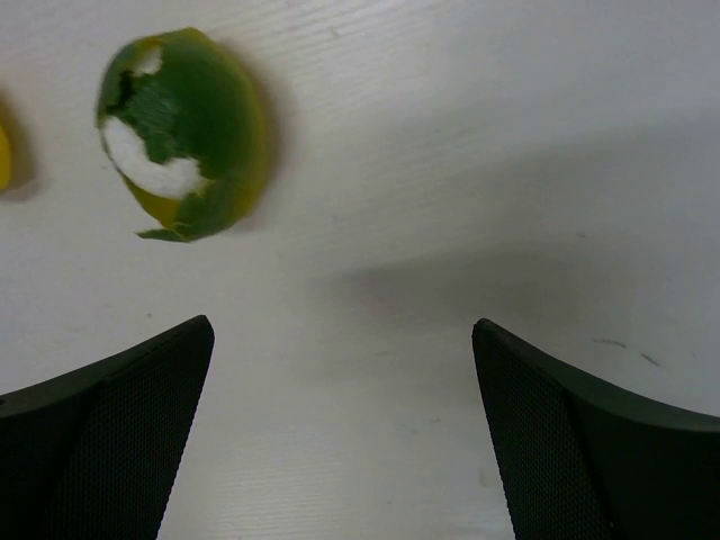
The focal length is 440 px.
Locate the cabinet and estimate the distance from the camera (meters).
The camera can't see the cabinet from here.
The dark green fruit is how far from the camera? I need it in meters.
approx. 0.158 m
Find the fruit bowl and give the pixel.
This photo doesn't show any fruit bowl.
